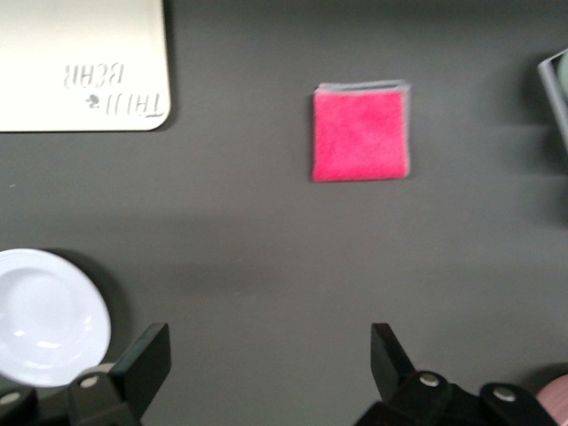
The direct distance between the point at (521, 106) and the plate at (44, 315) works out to 29.2 in.
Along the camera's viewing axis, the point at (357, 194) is 18.5 in out.
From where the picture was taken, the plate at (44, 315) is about 20.7 in away.
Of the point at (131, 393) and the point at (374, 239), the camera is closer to the point at (131, 393).
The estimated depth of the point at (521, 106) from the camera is 17.1 in.
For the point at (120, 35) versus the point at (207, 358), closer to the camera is the point at (120, 35).
